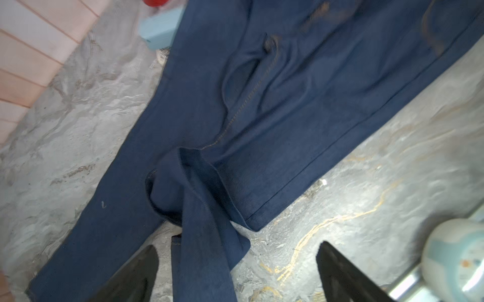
Operator: how should the end effector move to reach the trousers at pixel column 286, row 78, relative to itself
In mm, please.
Robot: 75 millimeters right, 69 millimeters up, 219 millimeters forward
